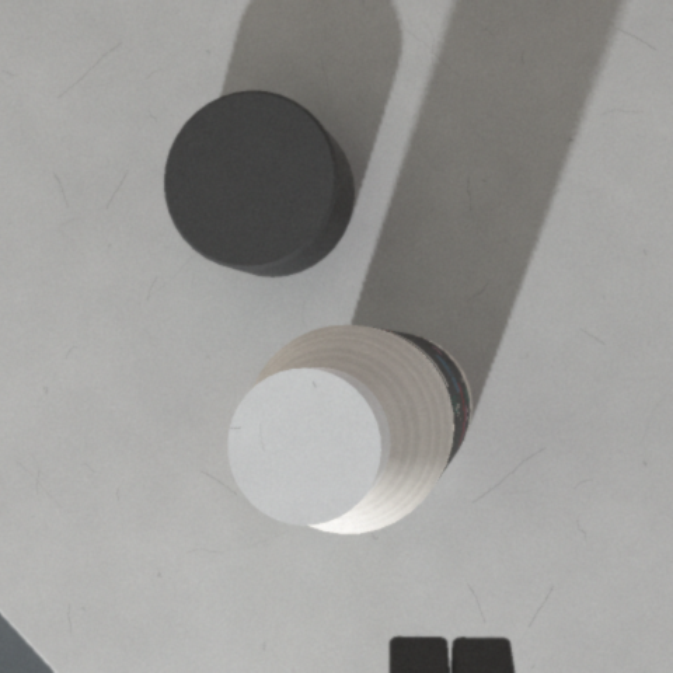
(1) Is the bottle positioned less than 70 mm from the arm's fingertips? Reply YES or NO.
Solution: YES
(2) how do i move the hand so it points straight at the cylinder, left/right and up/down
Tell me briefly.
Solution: Just 50 mm left and 20 mm up.
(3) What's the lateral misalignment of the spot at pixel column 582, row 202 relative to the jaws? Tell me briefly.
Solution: Something like 54 mm right.
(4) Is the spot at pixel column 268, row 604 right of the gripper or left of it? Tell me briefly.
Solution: Easy: left.
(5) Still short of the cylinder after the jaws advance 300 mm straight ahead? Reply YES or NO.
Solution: NO
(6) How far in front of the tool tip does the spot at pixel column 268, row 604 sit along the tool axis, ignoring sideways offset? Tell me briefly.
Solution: Around 144 mm to go.
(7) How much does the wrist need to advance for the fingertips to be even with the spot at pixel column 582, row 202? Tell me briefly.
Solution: About 193 mm along the axis.
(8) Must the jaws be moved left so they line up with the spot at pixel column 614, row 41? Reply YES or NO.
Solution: NO
